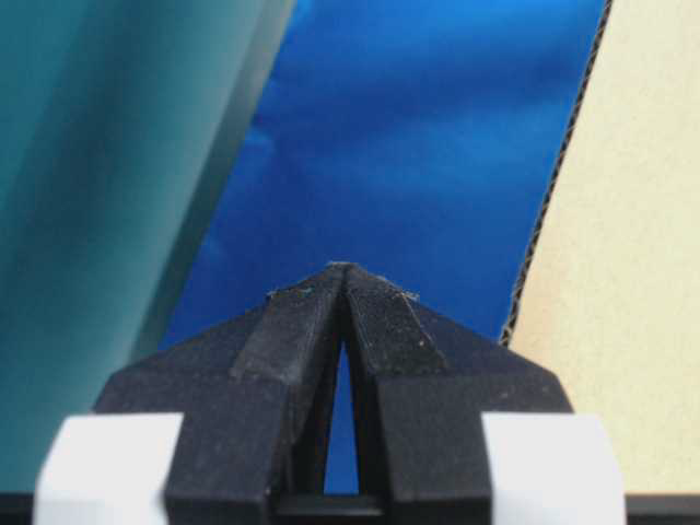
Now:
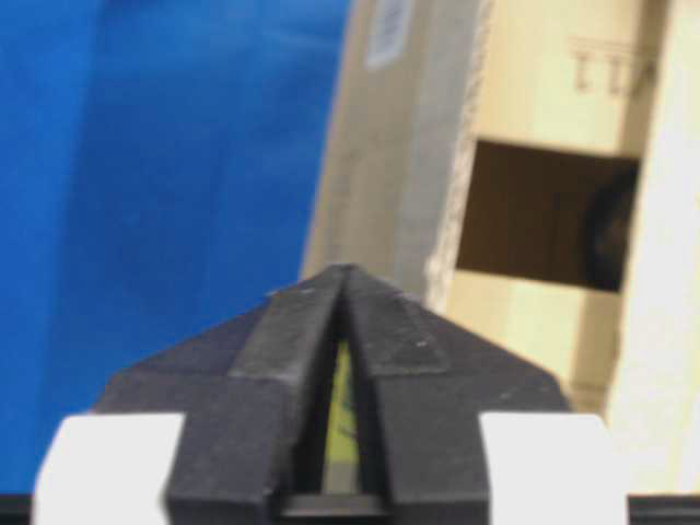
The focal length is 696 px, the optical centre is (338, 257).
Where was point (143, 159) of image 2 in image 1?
[429, 283]
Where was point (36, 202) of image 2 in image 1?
hidden
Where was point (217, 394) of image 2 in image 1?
on the gripper
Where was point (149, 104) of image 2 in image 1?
[442, 223]
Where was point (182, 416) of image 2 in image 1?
on the gripper
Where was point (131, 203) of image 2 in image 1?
hidden
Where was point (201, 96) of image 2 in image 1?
[503, 224]
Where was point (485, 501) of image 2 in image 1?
on the gripper
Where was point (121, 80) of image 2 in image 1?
[414, 193]
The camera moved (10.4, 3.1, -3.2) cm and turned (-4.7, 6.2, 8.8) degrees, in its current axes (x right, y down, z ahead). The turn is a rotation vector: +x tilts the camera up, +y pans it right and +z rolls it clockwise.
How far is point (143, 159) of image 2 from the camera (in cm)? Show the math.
Match in image 1: (429, 283)
Lens distortion: small
Corrected for the turn = (429, 283) rotated by (4.7, -6.2, -8.8) degrees = (352, 218)
Parallax in x = 352 − 143 = 209 px
Pixels from centre = 352 − 338 = 14 px
Depth = (focal length × move right − pixels from centre × move ahead) ÷ parallax = (696 × 10.4 − 14 × (-3.2)) ÷ 209 = (7238.4 − (-44.8)) ÷ 209 = 7283.2 ÷ 209 = 34.8 cm
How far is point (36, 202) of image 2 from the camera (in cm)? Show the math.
Match in image 1: hidden, so can't triangulate
Depth ≈ 35.0 cm
